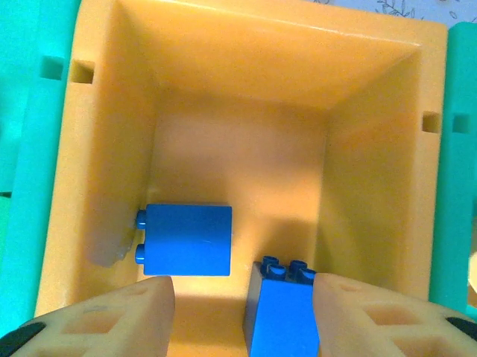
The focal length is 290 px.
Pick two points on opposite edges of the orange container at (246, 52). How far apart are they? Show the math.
Physical span ≈ 11.9 cm
Opposite edges: (57, 164), (435, 194)
Span in the image = √((435 − 57)² + (194 − 164)²) = 379 px
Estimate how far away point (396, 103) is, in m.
0.108
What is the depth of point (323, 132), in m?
0.170
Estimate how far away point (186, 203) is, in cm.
16.0
